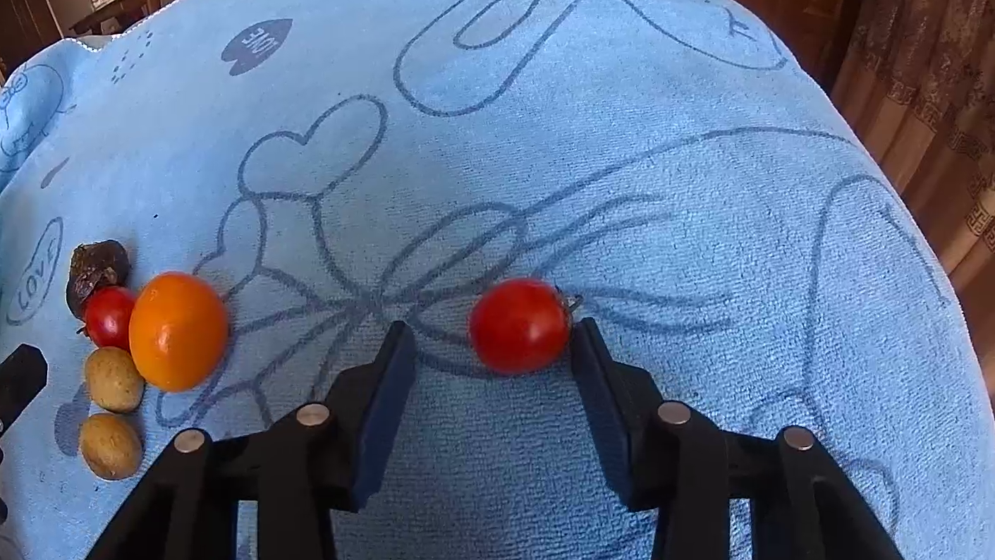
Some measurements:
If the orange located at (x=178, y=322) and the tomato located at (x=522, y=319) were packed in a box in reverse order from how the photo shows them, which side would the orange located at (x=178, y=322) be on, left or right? Right
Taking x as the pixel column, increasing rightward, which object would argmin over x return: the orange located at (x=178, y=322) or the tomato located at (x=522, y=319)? The orange
